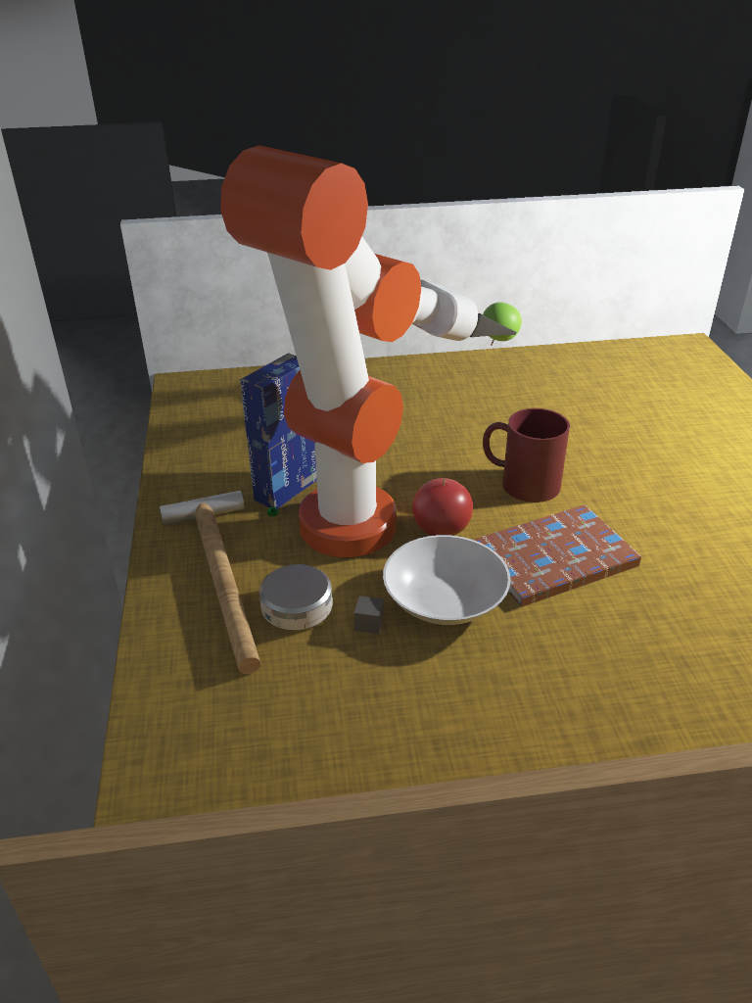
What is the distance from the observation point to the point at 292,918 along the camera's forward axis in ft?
2.17

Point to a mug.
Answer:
[530,455]

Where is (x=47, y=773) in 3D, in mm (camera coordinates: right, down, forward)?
(-456, 377, 1192)

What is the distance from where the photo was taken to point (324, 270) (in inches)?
33.96

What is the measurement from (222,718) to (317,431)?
344 millimetres

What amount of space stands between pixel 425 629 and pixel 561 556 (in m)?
0.21

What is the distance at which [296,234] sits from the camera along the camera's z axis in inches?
31.31

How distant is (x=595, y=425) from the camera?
1354 mm

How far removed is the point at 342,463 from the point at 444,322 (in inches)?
9.86

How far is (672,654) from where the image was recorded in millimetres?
963

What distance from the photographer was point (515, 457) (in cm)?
116.7

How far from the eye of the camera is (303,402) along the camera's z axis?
101.4cm

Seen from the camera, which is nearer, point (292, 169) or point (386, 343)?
point (292, 169)

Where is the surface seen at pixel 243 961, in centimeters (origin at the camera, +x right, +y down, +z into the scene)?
(-10.7, 37.0, 69.0)

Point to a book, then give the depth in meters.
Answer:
(559, 553), 1.080 meters

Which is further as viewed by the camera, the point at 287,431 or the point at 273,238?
the point at 287,431

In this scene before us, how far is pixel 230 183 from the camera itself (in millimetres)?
827

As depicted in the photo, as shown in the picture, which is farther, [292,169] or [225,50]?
[225,50]

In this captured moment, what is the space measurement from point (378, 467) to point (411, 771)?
1.733 feet
